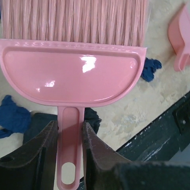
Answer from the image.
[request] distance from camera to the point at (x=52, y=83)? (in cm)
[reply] 13.6
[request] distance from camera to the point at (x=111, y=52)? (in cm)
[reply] 13.5
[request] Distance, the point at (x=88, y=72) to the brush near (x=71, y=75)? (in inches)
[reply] 0.6
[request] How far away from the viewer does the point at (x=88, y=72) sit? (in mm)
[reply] 136
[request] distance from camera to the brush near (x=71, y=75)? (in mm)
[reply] 136
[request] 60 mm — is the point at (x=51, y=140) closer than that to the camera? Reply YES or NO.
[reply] NO
